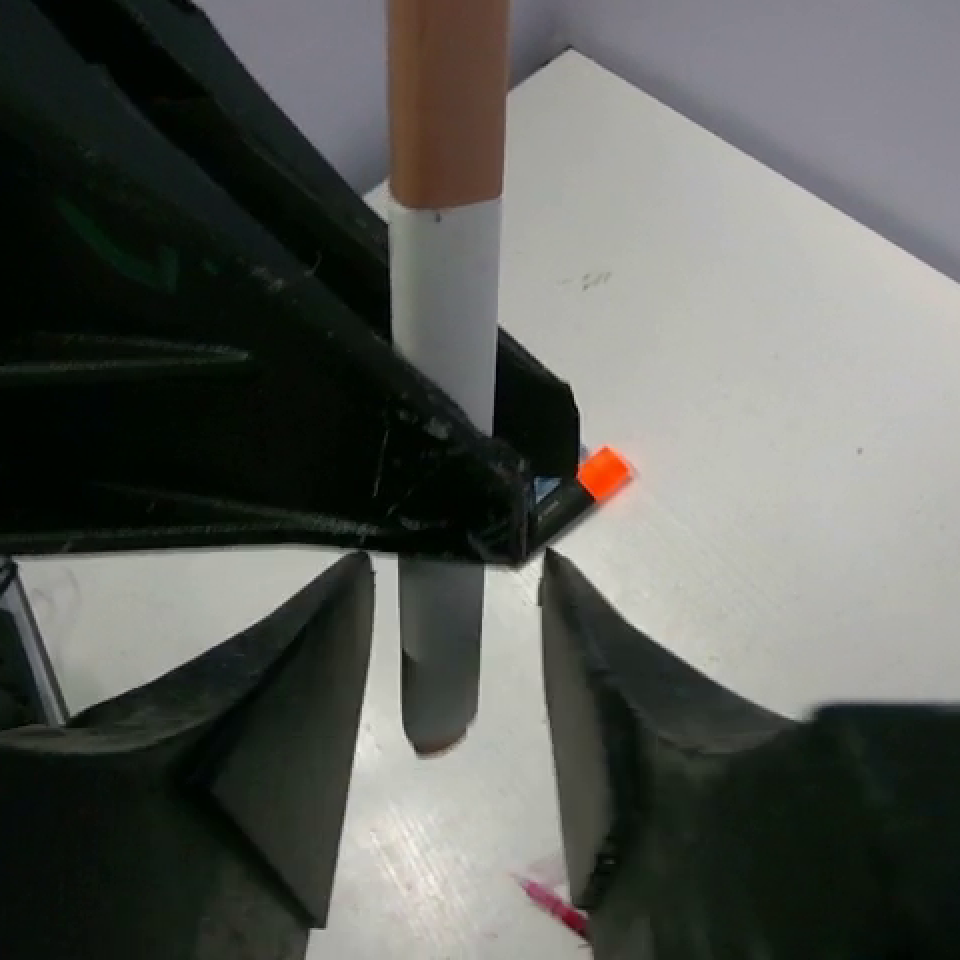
**Question:** Estimate the left/right move needed to align the gripper with the red pen. Report lengths in m. Positive means left.
**Answer:** -0.038

**Question:** How far must you still advance to be level with the red pen in m?
**Answer:** 0.023

